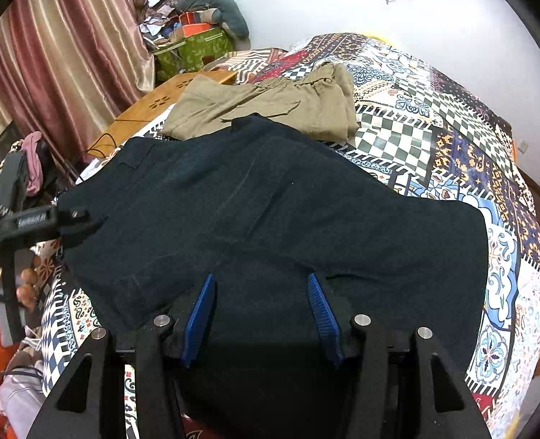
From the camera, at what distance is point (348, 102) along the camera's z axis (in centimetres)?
24.1

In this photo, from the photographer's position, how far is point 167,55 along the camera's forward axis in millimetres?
1091

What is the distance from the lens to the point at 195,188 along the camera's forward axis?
165mm

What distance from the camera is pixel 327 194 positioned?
0.132 metres

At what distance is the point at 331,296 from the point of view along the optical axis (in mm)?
85

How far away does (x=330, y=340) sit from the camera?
0.222ft

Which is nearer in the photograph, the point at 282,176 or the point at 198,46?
the point at 282,176

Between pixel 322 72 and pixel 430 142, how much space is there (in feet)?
0.598

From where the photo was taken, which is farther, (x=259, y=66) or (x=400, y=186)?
(x=259, y=66)

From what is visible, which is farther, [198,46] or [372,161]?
[198,46]

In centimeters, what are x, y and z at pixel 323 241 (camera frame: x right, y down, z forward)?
(3.0, 1.2, 12.1)

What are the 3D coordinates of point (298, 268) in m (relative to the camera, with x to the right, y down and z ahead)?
(0.015, 0.025, 0.113)

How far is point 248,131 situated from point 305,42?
61.3 centimetres

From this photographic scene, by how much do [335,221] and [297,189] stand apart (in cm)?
3.0

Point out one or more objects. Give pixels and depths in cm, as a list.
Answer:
- green bag [197,48]: 104.1 cm

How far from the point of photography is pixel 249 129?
7.67 inches

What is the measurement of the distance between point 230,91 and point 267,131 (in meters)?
0.255

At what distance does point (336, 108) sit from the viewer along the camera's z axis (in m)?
0.225
